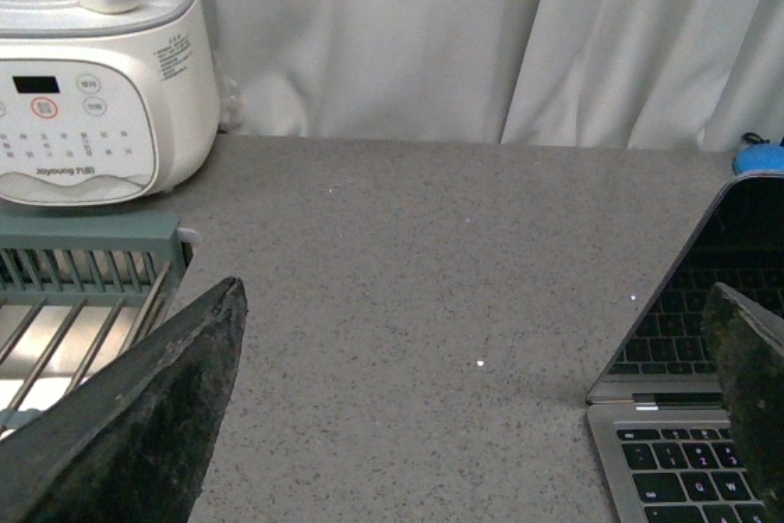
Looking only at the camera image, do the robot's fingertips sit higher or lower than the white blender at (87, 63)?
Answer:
lower
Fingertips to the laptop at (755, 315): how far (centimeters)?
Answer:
about 4 centimeters
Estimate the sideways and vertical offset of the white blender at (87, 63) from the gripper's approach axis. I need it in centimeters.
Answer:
26 centimeters to the left / 6 centimeters down
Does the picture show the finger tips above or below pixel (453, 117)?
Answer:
below
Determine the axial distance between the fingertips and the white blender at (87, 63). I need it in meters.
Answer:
about 0.34 meters
